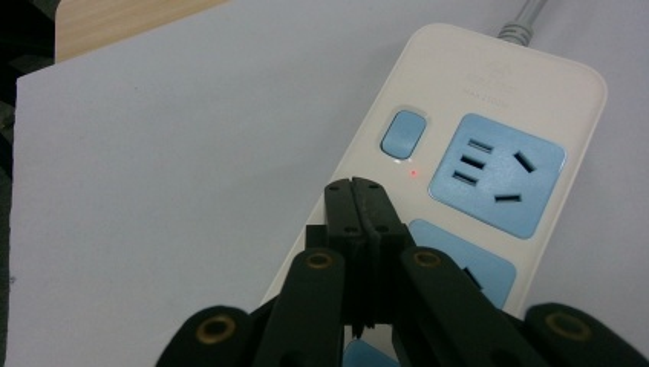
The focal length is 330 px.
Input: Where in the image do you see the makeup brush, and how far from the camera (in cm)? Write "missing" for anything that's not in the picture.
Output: missing
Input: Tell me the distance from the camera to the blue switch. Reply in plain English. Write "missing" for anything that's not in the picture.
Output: That's 11.7 cm.
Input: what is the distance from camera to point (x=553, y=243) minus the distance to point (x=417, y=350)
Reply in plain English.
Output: 5.9 cm farther.
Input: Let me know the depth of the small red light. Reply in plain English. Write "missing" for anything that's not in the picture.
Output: Depth: 11.2 cm.
